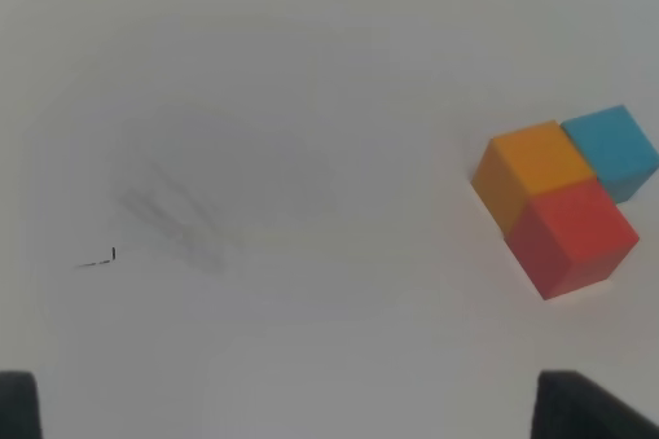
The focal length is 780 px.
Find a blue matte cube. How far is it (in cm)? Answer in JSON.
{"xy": [609, 136], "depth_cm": 38.8}
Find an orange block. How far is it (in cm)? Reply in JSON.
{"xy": [534, 161], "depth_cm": 38.5}
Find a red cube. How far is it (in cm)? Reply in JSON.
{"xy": [571, 236], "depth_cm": 36.2}
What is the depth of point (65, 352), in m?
0.359
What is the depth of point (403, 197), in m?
0.417
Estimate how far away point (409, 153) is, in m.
0.434
